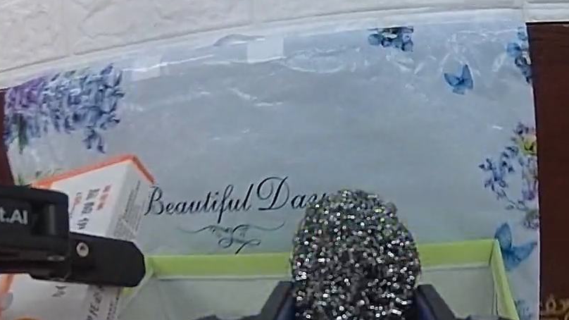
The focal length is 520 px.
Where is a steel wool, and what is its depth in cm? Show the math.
Position in the image: (355, 275)
Endpoints: (294, 290), (416, 290)
Apparent size = 416 - 294 = 122 px
Real size: about 3.2 cm
Distance from the camera = focal length * real size / apparent size = 520 * 3.2 / 122 = 13.6 cm
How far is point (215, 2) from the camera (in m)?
0.392
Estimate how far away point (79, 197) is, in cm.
22.4
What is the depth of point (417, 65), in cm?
35.1
